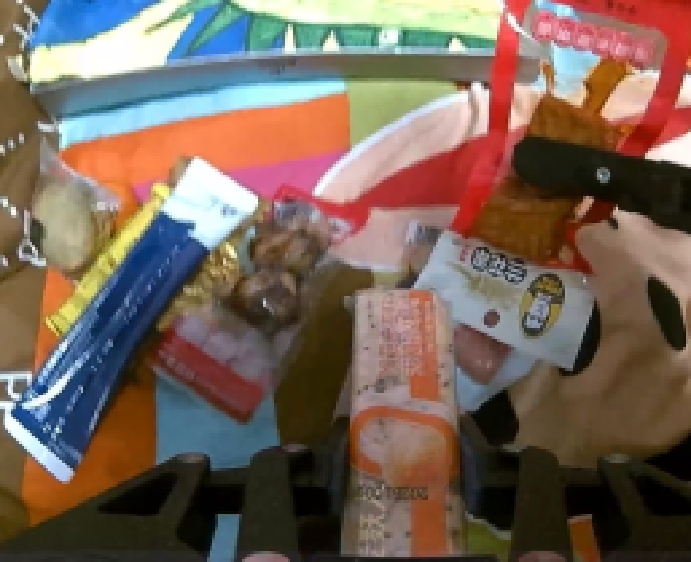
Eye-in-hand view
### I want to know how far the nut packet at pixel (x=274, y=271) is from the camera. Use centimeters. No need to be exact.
24 cm.

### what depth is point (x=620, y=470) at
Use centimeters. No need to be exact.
8 cm.

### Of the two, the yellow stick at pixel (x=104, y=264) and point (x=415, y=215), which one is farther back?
Point (x=415, y=215).

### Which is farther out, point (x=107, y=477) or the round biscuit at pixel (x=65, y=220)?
The round biscuit at pixel (x=65, y=220).

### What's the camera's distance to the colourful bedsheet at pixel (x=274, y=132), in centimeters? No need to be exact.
29 cm.

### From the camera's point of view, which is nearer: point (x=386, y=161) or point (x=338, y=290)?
Point (x=338, y=290).

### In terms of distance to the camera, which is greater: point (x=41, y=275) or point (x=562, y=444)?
Point (x=41, y=275).

